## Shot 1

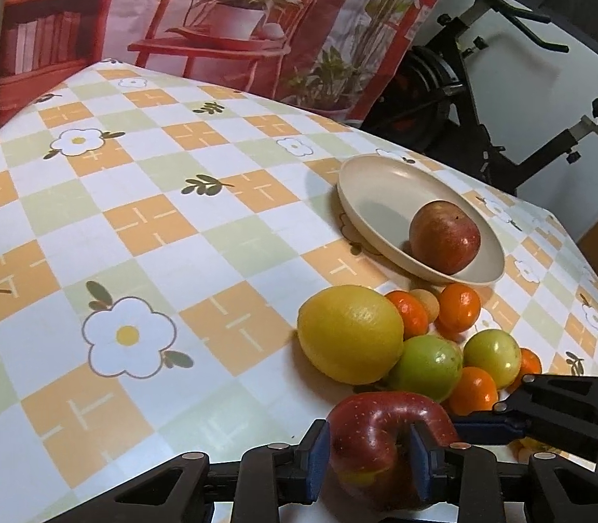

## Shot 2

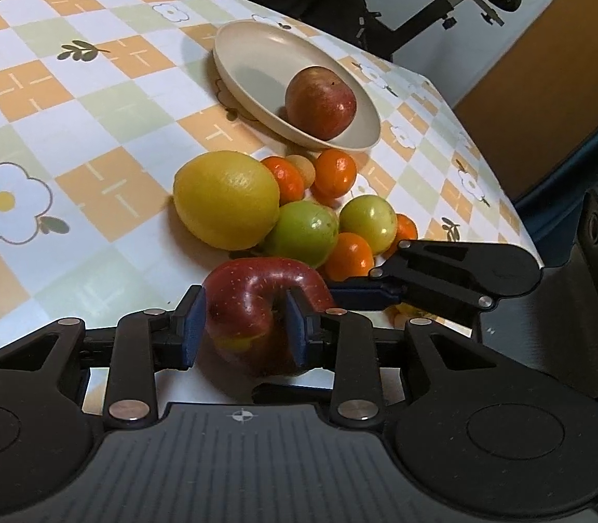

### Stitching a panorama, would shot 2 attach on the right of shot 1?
yes

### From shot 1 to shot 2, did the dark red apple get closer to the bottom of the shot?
no

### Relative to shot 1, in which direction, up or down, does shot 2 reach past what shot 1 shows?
down

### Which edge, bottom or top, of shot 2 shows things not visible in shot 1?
bottom

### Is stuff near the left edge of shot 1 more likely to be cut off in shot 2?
yes

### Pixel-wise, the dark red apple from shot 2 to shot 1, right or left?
right

